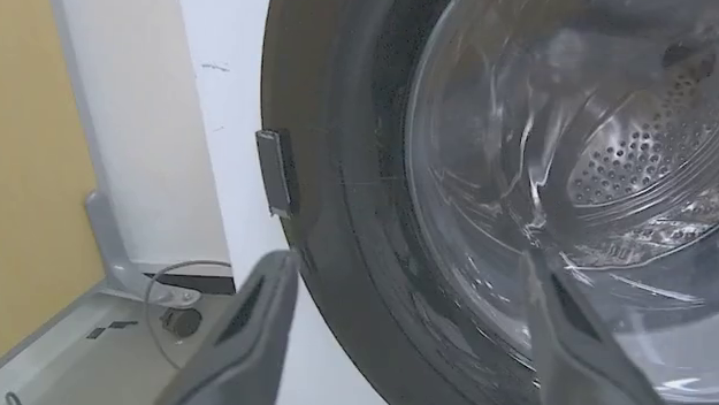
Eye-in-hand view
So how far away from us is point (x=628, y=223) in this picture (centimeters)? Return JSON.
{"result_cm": 41.3}
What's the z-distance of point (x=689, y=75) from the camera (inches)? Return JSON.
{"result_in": 14.5}
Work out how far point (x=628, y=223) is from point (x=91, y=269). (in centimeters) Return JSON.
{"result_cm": 97.9}
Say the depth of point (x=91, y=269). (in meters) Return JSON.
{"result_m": 1.085}
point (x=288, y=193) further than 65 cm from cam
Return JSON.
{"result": false}
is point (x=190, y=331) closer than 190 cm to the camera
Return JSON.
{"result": true}
